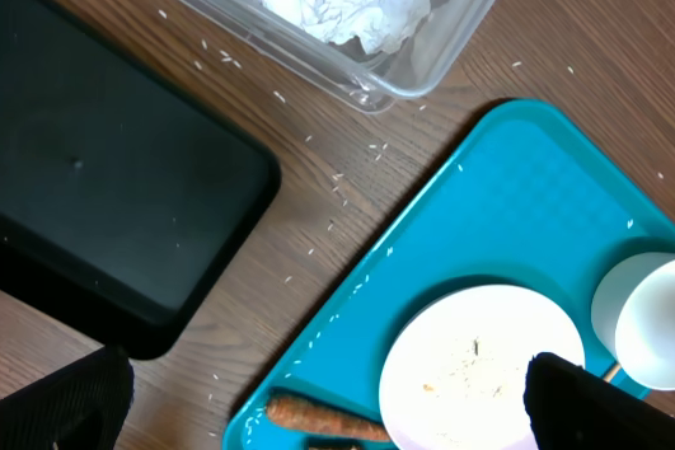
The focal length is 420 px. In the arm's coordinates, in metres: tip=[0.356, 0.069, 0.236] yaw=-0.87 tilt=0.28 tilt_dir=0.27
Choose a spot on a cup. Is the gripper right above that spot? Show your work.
Cup: pixel (664, 303)
Going straight down, the gripper lands at: (292, 204)
Gap right in the picture ≈ 0.288 m
Gap up in the picture ≈ -0.070 m
Picture right, in the arm's axes = (cos(yaw), sin(yaw)) = (cos(-0.87), sin(-0.87)) = (0.645, -0.764)
Picture up, in the arm's axes = (-sin(yaw), cos(yaw)) = (0.764, 0.645)
Move = gap right × picture right + gap up × picture up = 0.288 × (0.645, -0.764) + (-0.070) × (0.764, 0.645) = (0.132, -0.265) m
Goal = tip + move = (0.356, 0.069) + (0.132, -0.265) = (0.488, -0.196) m
Distance to move = √(0.132² + (-0.265)²) = 0.296 m
Lined up (within 0.02 m)? 0.296 ≥ 0.02, so no
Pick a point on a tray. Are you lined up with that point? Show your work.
Tray: pixel (528, 215)
Going straight down, the gripper lands at: (292, 204)
Gap right in the picture ≈ 0.200 m
Gap up in the picture ≈ -0.009 m
Picture right, in the arm's axes = (cos(yaw), sin(yaw)) = (cos(-0.87), sin(-0.87)) = (0.645, -0.764)
Picture up, in the arm's axes = (-sin(yaw), cos(yaw)) = (0.764, 0.645)
Move = gap right × picture right + gap up × picture up = 0.200 × (0.645, -0.764) + (-0.009) × (0.764, 0.645) = (0.122, -0.159) m
Goal = tip + move = (0.356, 0.069) + (0.122, -0.159) = (0.478, -0.090) m
Distance to move = √(0.122² + (-0.159)²) = 0.200 m
Lined up (within 0.02 m)? 0.200 ≥ 0.02, so no
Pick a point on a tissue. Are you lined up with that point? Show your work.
Tissue: pixel (375, 17)
Going straight down, the gripper lands at: (292, 204)
Gap right in the picture ≈ 0.058 m
Gap up in the picture ≈ 0.137 m
Picture right, in the arm's axes = (cos(yaw), sin(yaw)) = (cos(-0.87), sin(-0.87)) = (0.645, -0.764)
Picture up, in the arm's axes = (-sin(yaw), cos(yaw)) = (0.764, 0.645)
Move = gap right × picture right + gap up × picture up = 0.058 × (0.645, -0.764) + 0.137 × (0.764, 0.645) = (0.142, 0.044) m
Goal = tip + move = (0.356, 0.069) + (0.142, 0.044) = (0.498, 0.113) m
Distance to move = √(0.142² + 0.044²) = 0.149 m
Lined up (within 0.02 m)? 0.149 ≥ 0.02, so no
